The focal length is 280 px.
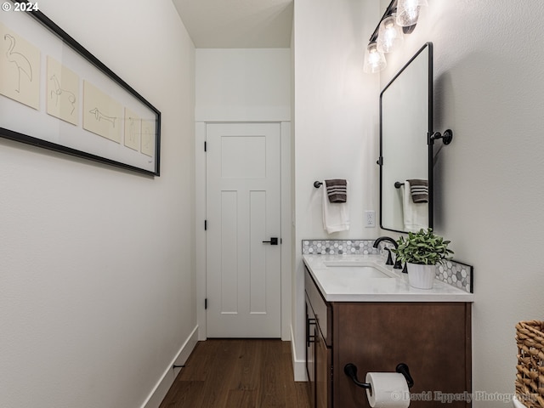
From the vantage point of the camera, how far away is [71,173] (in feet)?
3.36

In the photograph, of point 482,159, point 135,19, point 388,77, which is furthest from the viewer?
point 388,77

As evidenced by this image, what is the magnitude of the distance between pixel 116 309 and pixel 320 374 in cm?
101

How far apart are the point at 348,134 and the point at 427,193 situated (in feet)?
2.72

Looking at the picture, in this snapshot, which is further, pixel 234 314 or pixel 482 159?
pixel 234 314

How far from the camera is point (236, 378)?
6.70 ft

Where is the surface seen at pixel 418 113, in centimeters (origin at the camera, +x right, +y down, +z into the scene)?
(77, -47, 145)

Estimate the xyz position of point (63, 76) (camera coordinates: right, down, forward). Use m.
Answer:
(-0.72, -0.44, 0.96)

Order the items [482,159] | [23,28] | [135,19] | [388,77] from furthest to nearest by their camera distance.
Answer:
[388,77], [135,19], [482,159], [23,28]

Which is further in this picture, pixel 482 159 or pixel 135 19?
pixel 135 19

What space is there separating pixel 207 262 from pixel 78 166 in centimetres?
178

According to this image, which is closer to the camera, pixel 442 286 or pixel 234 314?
pixel 442 286

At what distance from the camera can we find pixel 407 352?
1099mm

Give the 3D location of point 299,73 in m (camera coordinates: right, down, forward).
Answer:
(0.20, -0.96, 2.04)

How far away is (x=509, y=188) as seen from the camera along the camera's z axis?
928 millimetres

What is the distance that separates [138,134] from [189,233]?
1139 millimetres

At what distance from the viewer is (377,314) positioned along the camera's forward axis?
1119 millimetres

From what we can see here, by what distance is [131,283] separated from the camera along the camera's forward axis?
1.45 m

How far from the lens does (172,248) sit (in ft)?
6.75

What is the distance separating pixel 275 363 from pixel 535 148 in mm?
2163

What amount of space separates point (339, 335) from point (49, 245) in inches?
43.5

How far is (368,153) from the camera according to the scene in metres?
2.05

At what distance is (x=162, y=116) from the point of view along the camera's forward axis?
1.91 meters
